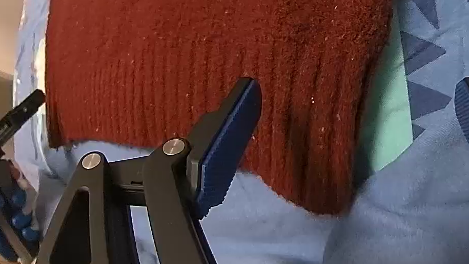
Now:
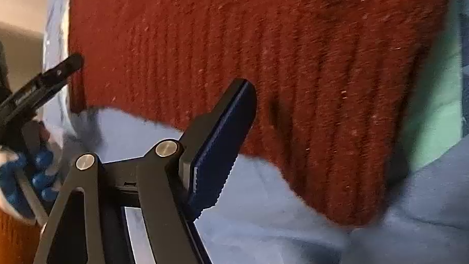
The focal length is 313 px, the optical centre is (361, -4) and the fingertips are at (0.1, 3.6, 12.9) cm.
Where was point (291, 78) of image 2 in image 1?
[269, 91]
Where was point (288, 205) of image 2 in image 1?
[268, 214]
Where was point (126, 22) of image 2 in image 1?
[110, 57]
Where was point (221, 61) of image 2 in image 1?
[206, 85]
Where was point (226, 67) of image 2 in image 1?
[211, 89]
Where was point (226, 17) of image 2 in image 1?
[210, 47]
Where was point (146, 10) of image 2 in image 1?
[131, 44]
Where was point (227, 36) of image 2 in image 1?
[212, 63]
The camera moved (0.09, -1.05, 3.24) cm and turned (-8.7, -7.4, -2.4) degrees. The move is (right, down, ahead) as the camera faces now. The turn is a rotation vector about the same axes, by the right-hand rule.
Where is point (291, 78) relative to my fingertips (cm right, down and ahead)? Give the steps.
Same point in image 1: (269, 91)
Lens distortion: too large to triangulate
Estimated depth ≈ 12.3 cm
Right of the camera ≈ -2.9 cm
Down from the camera ≈ 3.3 cm
Offset = (right, down, depth) - fingertips = (-2.9, 3.3, 12.3) - (0.1, 3.6, 12.9) = (-3.0, -0.3, -0.6) cm
Would closing now pinch that exact spot? maybe
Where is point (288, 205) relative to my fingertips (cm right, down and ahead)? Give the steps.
Same point in image 1: (268, 214)
Lens distortion: large, but it mostly cancels out here
With the camera's turn undone = (268, 214) rotated by (8.7, 7.4, 2.4) degrees = (309, 142)
Parallax in y = 142 - 205 = -63 px
Pixels from centre = 142 - (-4) = 146 px
Depth = (focal length × move down - pixels from centre × move ahead) / parallax = (313 × (-1.05) - 146 × 3.24) / (-63) = (-328.65 - 473.04) / (-63) = -801.69 / (-63) = 12.7 cm
Right of the camera ≈ -3.6 cm
Down from the camera ≈ 10.3 cm
Offset = (right, down, depth) - fingertips = (-3.6, 10.3, 12.7) - (0.1, 3.6, 12.9) = (-3.7, 6.7, -0.2) cm
Would closing now pinch that exact spot? no
